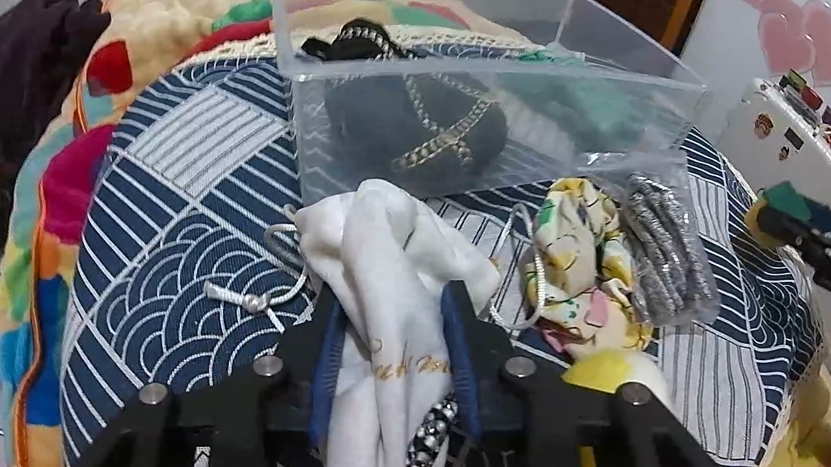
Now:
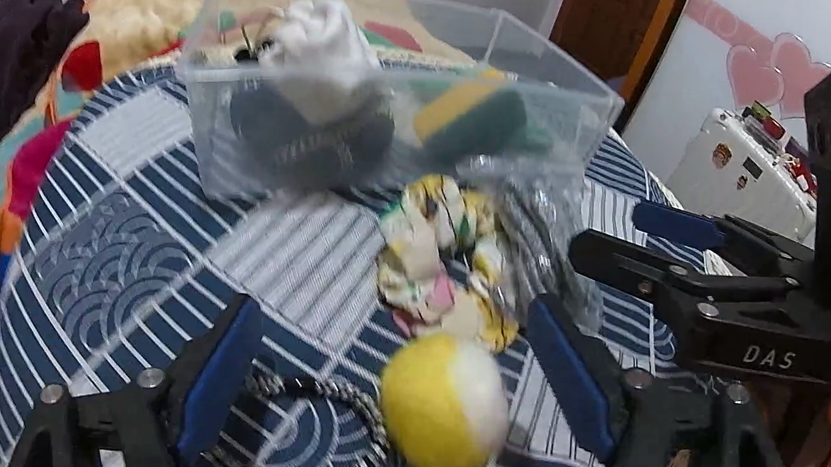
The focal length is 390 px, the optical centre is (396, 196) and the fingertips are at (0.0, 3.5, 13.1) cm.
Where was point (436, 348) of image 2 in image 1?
[605, 366]
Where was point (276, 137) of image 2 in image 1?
[391, 139]
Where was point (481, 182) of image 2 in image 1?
[601, 180]
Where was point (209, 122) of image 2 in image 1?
[313, 125]
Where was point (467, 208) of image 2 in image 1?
[597, 210]
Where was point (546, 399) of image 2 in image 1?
[703, 401]
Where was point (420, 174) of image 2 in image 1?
[541, 175]
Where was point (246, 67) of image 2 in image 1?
[361, 61]
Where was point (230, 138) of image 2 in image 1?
[332, 143]
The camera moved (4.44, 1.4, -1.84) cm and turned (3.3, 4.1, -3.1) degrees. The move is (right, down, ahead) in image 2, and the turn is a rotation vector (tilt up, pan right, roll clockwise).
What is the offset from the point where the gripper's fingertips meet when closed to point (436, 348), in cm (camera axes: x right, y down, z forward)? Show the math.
Match in image 1: (605, 366)
Lens distortion: too large to triangulate
Estimated depth ≈ 11.4 cm
Right of the camera ≈ 1.2 cm
Down from the camera ≈ 4.7 cm
From the fingertips = (right, down, depth) - fingertips = (1.2, 4.7, 11.4) - (0.0, 3.5, 13.1) = (1.2, 1.2, -1.7) cm
Is that point where the fingertips would close? yes
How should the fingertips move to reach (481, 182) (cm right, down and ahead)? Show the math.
Match in image 1: (601, 180)
Lens distortion: too large to triangulate
Estimated depth ≈ 19.7 cm
Right of the camera = (x - centre x) * depth / focal length = (481 - 396) * 19.7 / 390 = 4.3 cm
Down from the camera = (y - centre y) * depth / focal length = (182 - 196) * 19.7 / 390 = -0.7 cm
From the fingertips = (right, down, depth) - fingertips = (4.3, -0.7, 19.7) - (0.0, 3.5, 13.1) = (4.3, -4.2, 6.6) cm
Is that point where the fingertips would close? no
